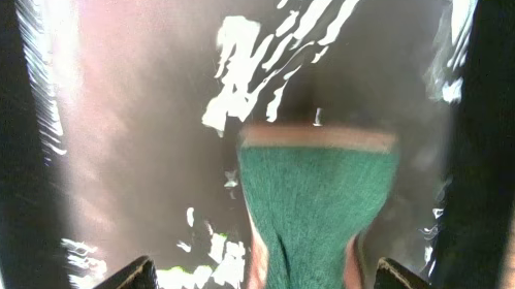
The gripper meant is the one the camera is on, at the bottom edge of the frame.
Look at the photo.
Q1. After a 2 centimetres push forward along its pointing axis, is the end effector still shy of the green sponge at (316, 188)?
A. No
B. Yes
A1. B

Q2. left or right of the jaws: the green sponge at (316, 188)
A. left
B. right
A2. B

